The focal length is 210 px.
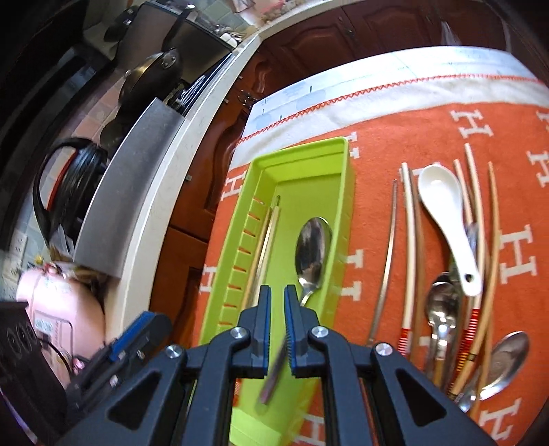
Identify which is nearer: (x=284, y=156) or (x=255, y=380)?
(x=255, y=380)

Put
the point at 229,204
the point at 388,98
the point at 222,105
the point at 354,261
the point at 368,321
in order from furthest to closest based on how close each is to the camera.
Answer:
1. the point at 222,105
2. the point at 229,204
3. the point at 388,98
4. the point at 354,261
5. the point at 368,321

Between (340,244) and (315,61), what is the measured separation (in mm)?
877

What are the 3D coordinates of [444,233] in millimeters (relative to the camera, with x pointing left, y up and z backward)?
(-128, 3, -120)

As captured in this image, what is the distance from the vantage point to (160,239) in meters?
0.277

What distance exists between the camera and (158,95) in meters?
0.465

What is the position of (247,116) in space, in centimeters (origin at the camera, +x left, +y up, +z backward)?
(7.3, 31.6, -48.7)

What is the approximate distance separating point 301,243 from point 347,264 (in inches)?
1.76

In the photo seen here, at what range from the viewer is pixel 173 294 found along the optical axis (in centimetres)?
30.8

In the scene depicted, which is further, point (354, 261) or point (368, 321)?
point (354, 261)

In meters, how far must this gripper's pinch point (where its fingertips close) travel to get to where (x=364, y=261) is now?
0.087

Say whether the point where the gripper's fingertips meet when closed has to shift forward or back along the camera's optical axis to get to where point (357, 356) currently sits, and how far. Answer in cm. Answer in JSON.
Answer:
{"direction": "back", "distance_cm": 6.2}

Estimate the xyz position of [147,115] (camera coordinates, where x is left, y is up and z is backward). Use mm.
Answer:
(249, 236, -303)

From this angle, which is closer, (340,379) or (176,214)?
(340,379)

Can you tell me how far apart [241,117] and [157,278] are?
42.1cm

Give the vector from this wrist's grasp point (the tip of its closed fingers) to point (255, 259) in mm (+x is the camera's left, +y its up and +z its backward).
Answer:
(23, 11, -103)

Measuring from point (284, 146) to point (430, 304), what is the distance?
0.267 meters

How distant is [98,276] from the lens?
0.284 meters

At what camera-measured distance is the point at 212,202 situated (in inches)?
15.41

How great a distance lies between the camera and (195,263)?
0.349 metres

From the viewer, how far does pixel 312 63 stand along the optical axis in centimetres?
64.3

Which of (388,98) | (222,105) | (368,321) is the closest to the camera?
(368,321)

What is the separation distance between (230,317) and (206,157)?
30.9cm

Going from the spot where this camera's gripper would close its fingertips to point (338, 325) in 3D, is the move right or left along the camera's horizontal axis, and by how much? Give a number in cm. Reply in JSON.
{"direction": "right", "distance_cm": 5.2}

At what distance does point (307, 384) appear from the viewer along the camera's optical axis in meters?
0.129

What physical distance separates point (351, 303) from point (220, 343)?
0.126m

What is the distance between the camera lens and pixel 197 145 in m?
0.339
